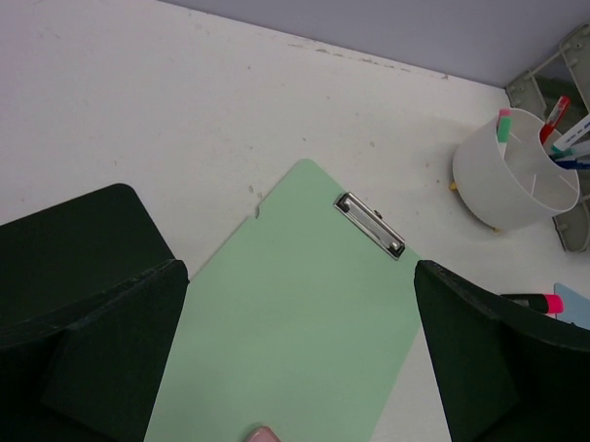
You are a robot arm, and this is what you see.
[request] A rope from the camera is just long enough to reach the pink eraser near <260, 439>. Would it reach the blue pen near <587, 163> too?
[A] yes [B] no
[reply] [B] no
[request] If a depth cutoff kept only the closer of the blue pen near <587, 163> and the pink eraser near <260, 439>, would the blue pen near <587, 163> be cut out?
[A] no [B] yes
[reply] [B] yes
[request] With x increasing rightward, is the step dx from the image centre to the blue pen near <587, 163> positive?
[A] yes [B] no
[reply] [A] yes
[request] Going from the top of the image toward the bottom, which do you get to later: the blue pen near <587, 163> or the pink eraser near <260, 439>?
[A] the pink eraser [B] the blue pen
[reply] [A] the pink eraser
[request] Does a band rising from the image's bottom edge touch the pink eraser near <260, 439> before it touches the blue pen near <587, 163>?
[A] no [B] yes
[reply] [B] yes
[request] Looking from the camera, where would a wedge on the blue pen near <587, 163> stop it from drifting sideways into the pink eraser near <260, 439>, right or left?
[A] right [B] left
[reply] [B] left
